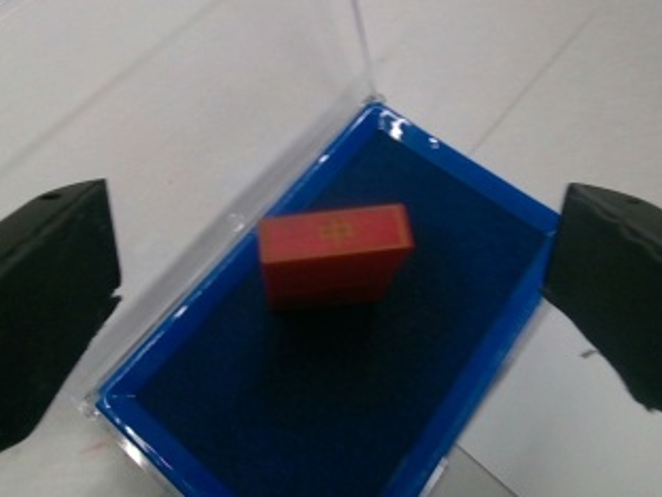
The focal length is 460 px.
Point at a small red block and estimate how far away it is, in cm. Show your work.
Pixel: (336, 253)
Endpoints: (262, 264), (412, 248)
Span in the image = sqrt((412 - 262)**2 + (264 - 248)**2) = 151 px
Actual span ~ 3.4 cm
Distance from the camera = focal length * actual span / span in the image = 460 * 3.4 / 151 = 10.4 cm
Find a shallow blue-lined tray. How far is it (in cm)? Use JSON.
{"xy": [486, 336], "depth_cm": 13.2}
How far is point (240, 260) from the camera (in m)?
0.14
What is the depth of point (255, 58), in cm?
19.3
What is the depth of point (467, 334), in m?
0.13
